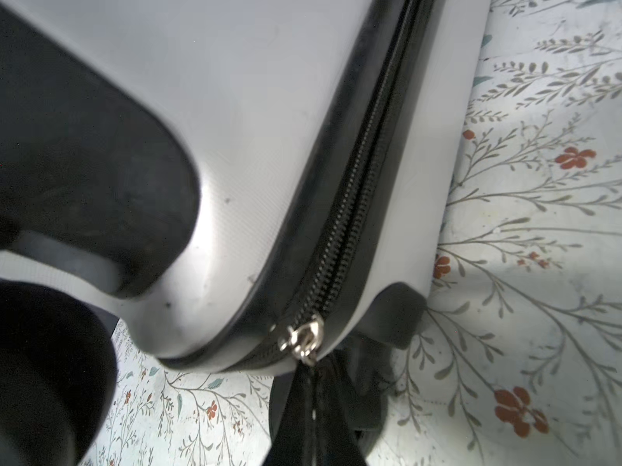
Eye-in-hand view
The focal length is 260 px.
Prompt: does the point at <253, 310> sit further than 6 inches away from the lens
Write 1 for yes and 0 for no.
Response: 0

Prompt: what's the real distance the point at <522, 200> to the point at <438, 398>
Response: ~4.6 inches

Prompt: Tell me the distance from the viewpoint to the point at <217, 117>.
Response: Approximately 2.4 inches.

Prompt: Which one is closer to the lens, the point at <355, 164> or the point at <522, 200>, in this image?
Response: The point at <355, 164>, by the look of it.

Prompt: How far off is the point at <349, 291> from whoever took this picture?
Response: 3.8 inches, roughly.

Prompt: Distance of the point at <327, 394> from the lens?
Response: 2.9 inches or so.

